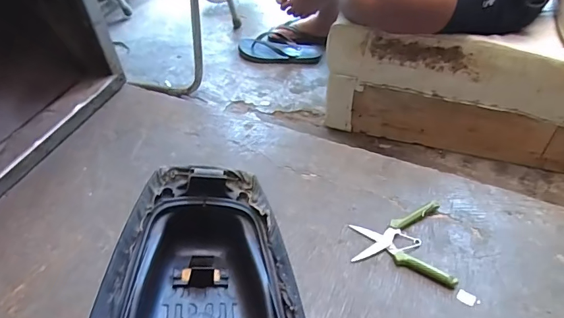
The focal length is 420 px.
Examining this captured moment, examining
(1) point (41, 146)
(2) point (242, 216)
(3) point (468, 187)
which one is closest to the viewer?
(2) point (242, 216)

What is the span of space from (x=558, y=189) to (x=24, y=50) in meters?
1.17

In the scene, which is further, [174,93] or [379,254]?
[174,93]

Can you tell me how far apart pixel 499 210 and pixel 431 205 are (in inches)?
4.76

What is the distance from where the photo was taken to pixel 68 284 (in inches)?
26.13

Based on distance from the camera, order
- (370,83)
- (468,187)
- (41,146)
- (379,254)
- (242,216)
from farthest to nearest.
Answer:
(370,83), (41,146), (468,187), (379,254), (242,216)

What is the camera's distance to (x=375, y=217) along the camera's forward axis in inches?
28.66

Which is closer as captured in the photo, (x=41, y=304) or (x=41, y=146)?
(x=41, y=304)

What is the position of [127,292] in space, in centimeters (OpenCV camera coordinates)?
(-18.5, 15.9, 50.4)

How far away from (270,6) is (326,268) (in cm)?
120.4

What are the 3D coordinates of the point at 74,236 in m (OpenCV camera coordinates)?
(-0.357, 0.133, 0.724)

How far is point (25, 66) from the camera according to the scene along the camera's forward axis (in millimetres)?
880

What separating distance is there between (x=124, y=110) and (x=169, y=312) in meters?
0.55

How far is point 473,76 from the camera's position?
869 millimetres

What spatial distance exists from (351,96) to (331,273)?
0.47 meters

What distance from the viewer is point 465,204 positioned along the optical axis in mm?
742

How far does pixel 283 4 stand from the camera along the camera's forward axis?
1.20 m

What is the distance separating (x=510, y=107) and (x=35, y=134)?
0.97 meters

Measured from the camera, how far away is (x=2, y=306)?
2.079 feet

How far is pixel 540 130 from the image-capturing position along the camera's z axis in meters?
0.89

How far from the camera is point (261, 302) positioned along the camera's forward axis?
0.54 metres

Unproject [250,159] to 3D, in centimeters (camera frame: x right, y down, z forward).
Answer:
(-6.3, 0.2, 83.2)
